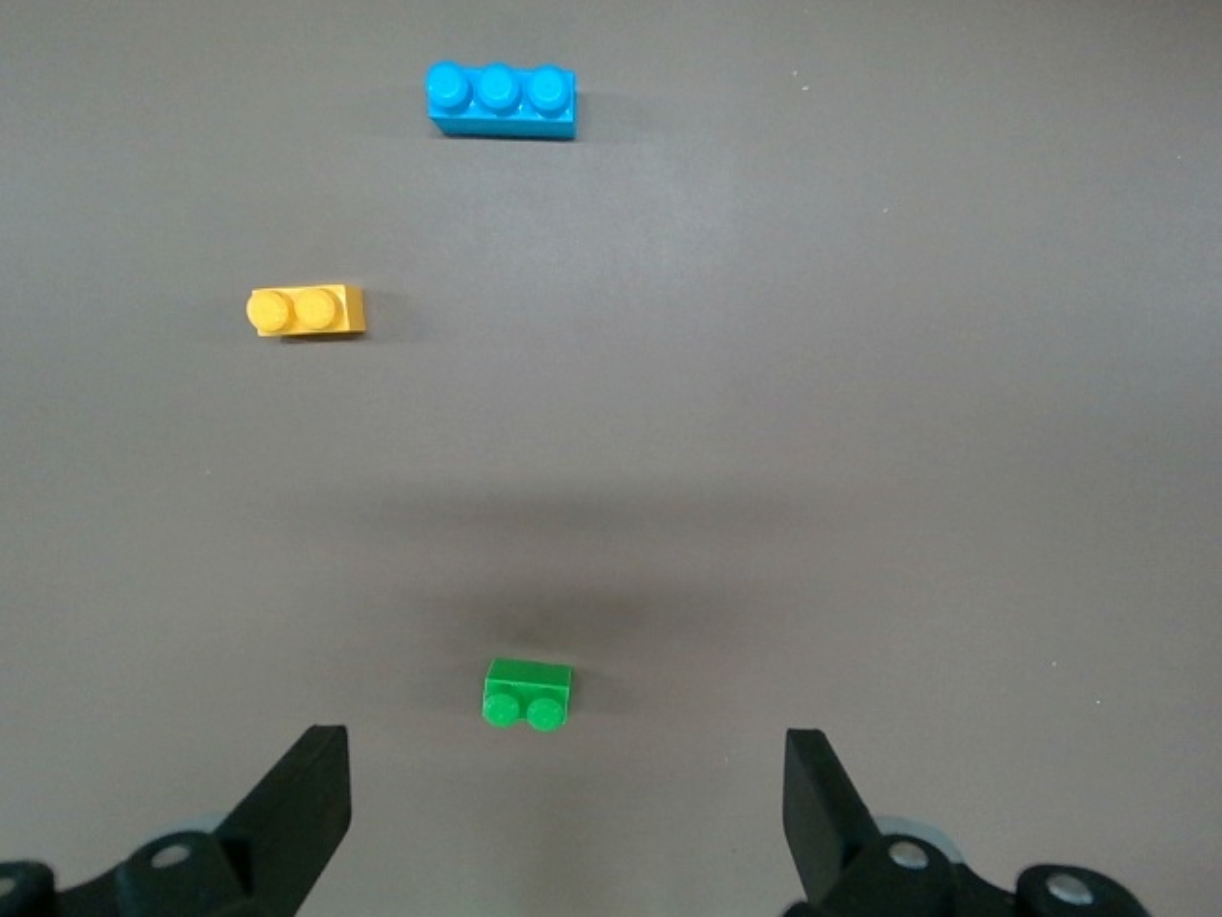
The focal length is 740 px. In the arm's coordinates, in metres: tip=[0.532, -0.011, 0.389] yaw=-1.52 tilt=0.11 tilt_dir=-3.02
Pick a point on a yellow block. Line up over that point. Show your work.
Yellow block: at (277, 310)
Where the gripper would land: (599, 444)
Error right in the picture ≈ -0.207 m
Error up in the picture ≈ 0.102 m
Picture right, in the arm's axes = (cos(yaw), sin(yaw)) = (cos(-1.52), sin(-1.52)) = (0.051, -0.999)
Picture up, in the arm's axes = (-sin(yaw), cos(yaw)) = (0.999, 0.051)
Move = error right * picture right + error up * picture up = -0.207 * (0.051, -0.999) + 0.102 * (0.999, 0.051) = (0.091, 0.212) m
New position = tip + move = (0.532, -0.011) + (0.091, 0.212) = (0.623, 0.201) m
Length of the move = sqrt(0.091^2 + 0.212^2) = 0.231 m
Already lined up (within 0.02 m)? 0.231 >= 0.02, so no
